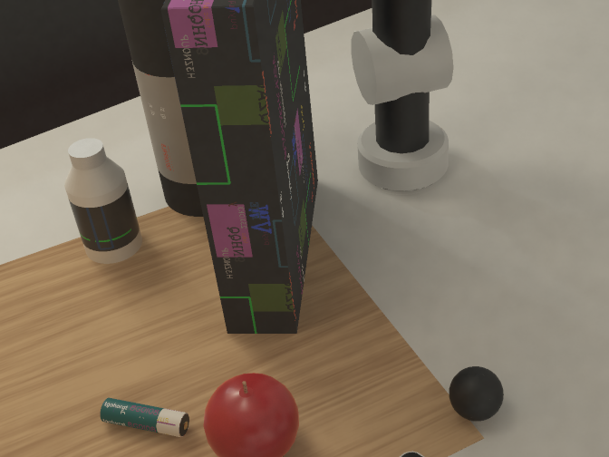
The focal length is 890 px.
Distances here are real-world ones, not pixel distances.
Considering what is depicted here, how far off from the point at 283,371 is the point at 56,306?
221 millimetres

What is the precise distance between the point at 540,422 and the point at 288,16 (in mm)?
365

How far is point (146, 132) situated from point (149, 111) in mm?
186

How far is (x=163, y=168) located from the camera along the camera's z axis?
2.792ft

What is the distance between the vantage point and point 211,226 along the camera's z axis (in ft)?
2.202

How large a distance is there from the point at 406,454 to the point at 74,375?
27.8 cm

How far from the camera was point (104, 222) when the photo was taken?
799 millimetres

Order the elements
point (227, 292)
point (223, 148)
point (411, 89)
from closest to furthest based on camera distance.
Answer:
point (223, 148) → point (227, 292) → point (411, 89)

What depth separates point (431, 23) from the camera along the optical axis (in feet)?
2.650

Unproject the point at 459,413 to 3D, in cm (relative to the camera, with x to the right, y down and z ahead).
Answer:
(11.3, 13.5, 64.4)

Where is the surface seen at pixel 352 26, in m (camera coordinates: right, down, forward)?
(0.062, -0.262, 1.152)

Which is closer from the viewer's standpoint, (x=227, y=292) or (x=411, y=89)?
(x=227, y=292)

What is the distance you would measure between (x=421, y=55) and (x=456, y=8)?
0.406m

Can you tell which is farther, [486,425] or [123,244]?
[123,244]

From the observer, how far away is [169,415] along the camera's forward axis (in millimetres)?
662

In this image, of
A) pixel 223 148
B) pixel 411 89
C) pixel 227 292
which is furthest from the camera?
pixel 411 89

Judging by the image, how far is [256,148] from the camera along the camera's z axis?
0.621m

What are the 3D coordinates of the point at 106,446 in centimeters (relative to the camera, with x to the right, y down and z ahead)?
(-14.7, 16.2, 66.9)

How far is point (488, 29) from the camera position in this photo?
111.7 centimetres

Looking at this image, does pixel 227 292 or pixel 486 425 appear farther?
pixel 227 292

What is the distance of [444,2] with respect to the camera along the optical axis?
3.887 ft

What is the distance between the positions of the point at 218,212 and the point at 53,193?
0.326 m

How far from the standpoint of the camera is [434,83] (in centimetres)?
81.7
